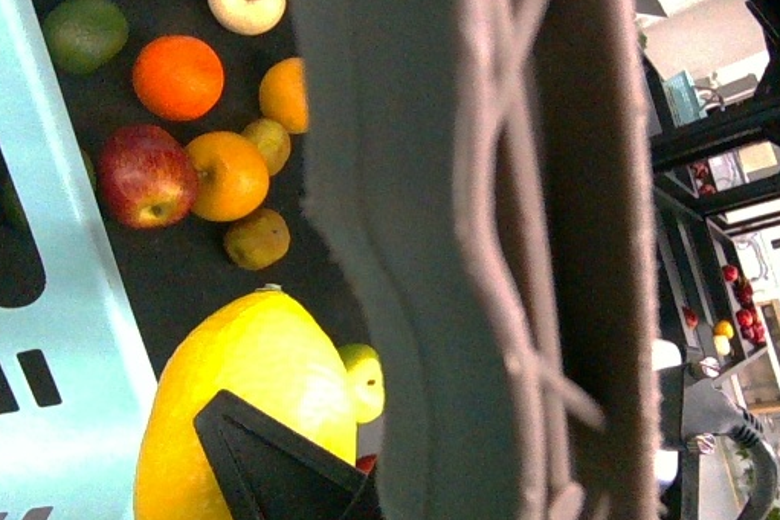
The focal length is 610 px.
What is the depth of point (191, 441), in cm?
12.2
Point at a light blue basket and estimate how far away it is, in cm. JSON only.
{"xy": [48, 500], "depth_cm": 22.8}
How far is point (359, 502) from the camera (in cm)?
7.1
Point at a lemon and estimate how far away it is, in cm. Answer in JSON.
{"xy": [266, 325], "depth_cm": 14.3}
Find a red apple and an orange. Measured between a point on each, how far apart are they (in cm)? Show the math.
Red apple: at (147, 176), depth ≈ 45.8 cm
Orange: at (177, 72), depth ≈ 51.8 cm
Difference across the image ≈ 9.5 cm
Depth difference = 51.8 - 45.8 = 6.0 cm
Distance = √(difference across the image² + depth difference²) = √(9.5² + 6.0²) = 11.2 cm
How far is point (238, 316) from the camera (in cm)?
14.8
